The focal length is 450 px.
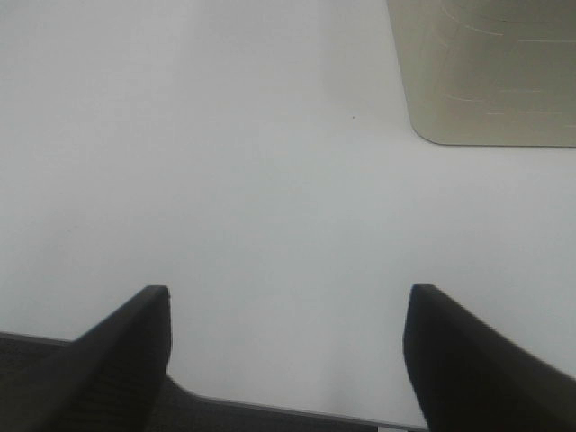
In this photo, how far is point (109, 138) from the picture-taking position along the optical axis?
0.442 m

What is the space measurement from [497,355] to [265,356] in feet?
0.880

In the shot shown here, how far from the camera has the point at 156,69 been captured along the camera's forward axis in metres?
0.497

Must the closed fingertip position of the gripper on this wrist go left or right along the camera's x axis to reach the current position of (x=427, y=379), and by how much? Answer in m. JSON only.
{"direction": "right", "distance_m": 0.033}

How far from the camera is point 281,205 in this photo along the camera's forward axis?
1.317 feet

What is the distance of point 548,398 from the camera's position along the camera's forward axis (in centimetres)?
6.8

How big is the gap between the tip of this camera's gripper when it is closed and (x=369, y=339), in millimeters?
237

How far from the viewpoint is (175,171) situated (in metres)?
0.420

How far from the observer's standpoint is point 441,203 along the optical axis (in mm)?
404

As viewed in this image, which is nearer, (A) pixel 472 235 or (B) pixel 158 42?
(A) pixel 472 235

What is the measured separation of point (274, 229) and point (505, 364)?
0.312m

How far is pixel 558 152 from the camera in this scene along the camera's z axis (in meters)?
0.436

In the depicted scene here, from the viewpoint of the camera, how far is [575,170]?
1.392 ft

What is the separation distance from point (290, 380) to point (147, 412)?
0.236 metres

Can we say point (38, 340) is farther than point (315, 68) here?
No

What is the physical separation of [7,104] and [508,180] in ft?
1.632

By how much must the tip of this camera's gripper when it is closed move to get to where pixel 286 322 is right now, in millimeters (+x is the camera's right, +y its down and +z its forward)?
(-1, 62, 224)

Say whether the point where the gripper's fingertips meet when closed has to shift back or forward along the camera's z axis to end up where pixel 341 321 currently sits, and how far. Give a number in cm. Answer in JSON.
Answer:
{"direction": "forward", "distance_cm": 22.4}

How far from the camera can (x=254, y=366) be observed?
0.327 meters

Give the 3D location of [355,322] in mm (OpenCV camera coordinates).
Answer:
(51, 93, 344)

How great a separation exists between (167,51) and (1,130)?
0.618 feet

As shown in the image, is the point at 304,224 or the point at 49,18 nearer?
the point at 304,224

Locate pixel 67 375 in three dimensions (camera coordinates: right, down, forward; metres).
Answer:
(-0.037, 0.029, 0.076)

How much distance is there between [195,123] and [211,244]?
0.458 ft

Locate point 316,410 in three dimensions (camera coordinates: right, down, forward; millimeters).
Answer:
(19, 144, 311)
